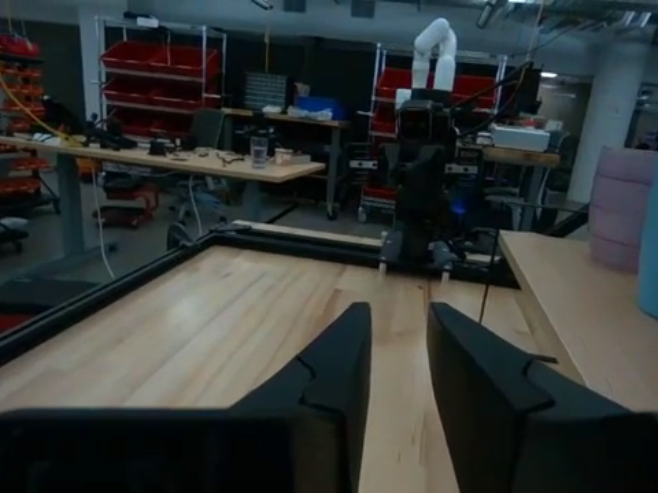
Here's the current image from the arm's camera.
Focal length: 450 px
So how far is pixel column 432, row 441 from pixel column 501, row 306, in feet?
Answer: 1 foot
Tell which is farther away: pixel column 432, row 441 or pixel column 158, row 378.
a: pixel column 432, row 441
b: pixel column 158, row 378
Answer: b
camera to pixel column 565, row 191 longer than camera to pixel column 501, row 306?
a: No
b: Yes
Answer: b
how about pixel column 479, row 200, is it farther than 6.2 feet from the camera
a: No
b: Yes
Answer: b
Let me know the depth of pixel column 385, row 132.
a: 3 feet
b: 4 feet
c: 13 feet
d: 8 feet
Answer: c
Does pixel column 588, row 76 lie beyond 33 feet of the camera?
a: Yes
b: No
Answer: b
Estimate, in the real 3D scene, the distance from pixel column 158, row 378 to pixel column 479, row 200.
a: 9 feet
b: 5 feet
Answer: a
